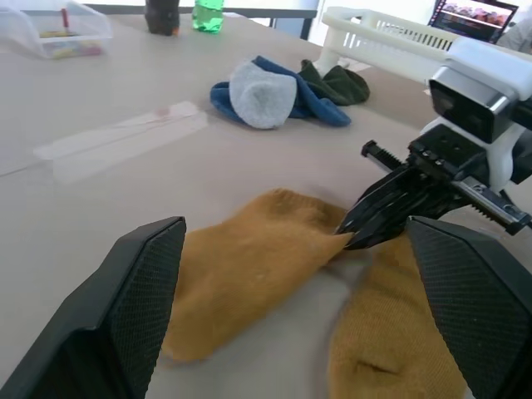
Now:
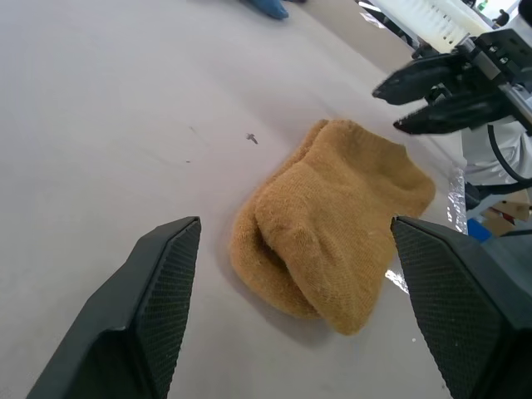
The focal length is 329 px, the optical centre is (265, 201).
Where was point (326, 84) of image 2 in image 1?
hidden
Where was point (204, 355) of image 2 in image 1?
out of view
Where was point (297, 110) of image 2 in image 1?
hidden
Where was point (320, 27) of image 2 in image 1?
[383, 119]
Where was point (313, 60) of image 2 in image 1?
hidden
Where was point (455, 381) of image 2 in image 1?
on the gripper
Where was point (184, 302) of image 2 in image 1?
on the gripper
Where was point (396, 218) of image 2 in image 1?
on the gripper
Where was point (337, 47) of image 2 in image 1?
[403, 134]
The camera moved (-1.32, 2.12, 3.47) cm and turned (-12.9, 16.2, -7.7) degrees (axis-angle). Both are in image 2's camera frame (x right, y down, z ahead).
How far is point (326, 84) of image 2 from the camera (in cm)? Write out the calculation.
In image 1: hidden, so can't triangulate
Depth ~ 31.4 cm
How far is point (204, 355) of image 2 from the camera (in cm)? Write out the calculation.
In image 1: out of view, so can't triangulate
Depth ~ 11.1 cm
